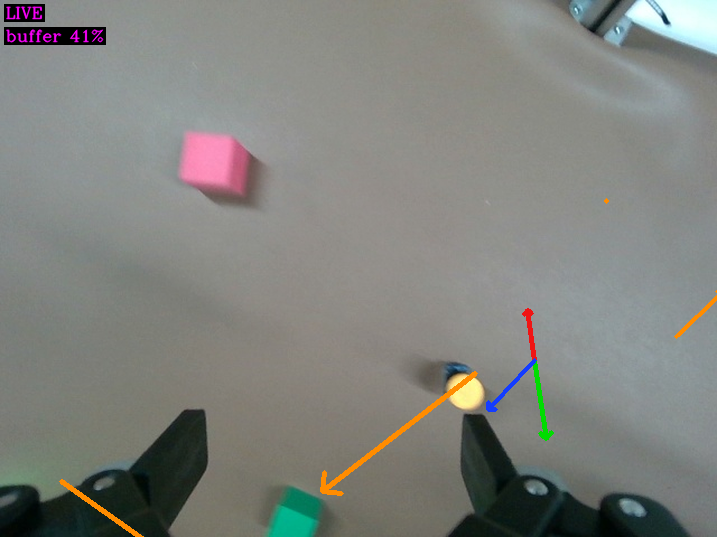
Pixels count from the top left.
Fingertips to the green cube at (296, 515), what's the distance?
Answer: Roughly 417 mm.
